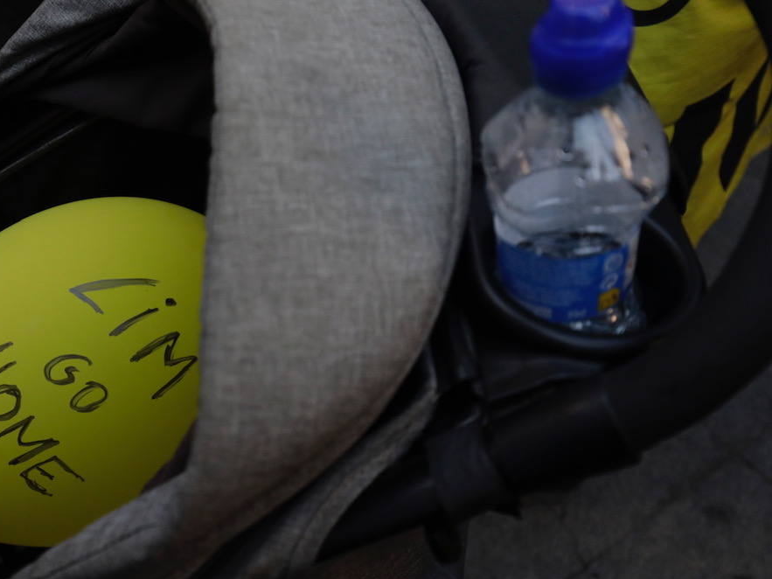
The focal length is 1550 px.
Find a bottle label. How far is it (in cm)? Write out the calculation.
Location: (564, 280)
Endpoints: (500, 275), (627, 286)
Size in the image = sqrt((627 - 500)^2 + (286 - 275)^2) = 127 px
Physical size ≈ 6.3 cm
Depth = focal length * physical size / size in the image = 1550 * 6.3 / 127 = 76.9 cm
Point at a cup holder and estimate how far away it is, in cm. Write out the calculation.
Location: (653, 291)
Endpoints: (483, 303), (705, 287)
Size in the image = sqrt((705 - 483)^2 + (303 - 287)^2) = 223 px
Physical size ≈ 11.4 cm
Depth = focal length * physical size / size in the image = 1550 * 11.4 / 223 = 79.2 cm
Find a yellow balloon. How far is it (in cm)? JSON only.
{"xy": [51, 372], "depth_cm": 88.6}
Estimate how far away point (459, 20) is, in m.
0.89
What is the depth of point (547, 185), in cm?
83.5
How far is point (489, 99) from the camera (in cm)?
83.8
